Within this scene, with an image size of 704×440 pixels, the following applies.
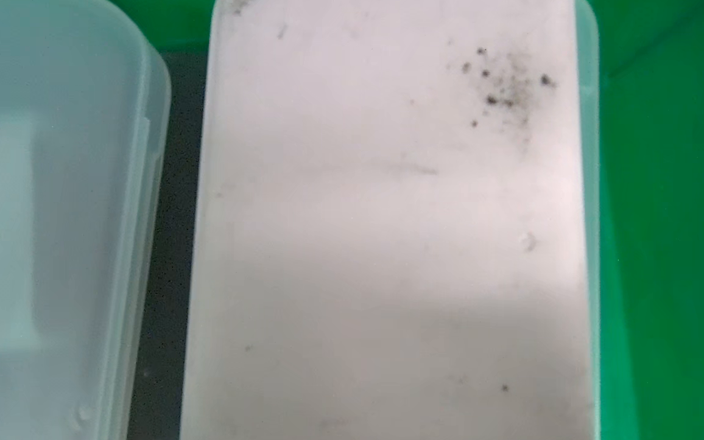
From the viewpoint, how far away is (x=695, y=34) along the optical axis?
0.364 feet

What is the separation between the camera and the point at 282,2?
10.6 cm

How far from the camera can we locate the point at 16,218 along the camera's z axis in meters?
0.155

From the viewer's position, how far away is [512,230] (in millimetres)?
88

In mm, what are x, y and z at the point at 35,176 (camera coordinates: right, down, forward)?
(-114, -14, 156)

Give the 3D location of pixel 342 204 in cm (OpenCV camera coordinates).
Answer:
(-0.2, -0.3, 9.6)

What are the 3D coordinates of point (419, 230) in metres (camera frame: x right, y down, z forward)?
(0.015, 0.003, 0.092)

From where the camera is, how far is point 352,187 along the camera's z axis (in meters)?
0.096

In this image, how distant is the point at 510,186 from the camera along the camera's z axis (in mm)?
90

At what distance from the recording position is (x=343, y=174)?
9.7 centimetres

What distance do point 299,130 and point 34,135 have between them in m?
0.117

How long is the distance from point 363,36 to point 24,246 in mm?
141

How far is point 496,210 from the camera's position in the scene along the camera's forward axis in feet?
0.293

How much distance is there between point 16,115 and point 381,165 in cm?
14.4

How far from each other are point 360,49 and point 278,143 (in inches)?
1.12

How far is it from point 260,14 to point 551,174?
7.9 centimetres

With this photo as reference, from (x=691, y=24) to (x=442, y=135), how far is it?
8.2cm

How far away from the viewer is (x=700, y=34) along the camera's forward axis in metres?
0.110
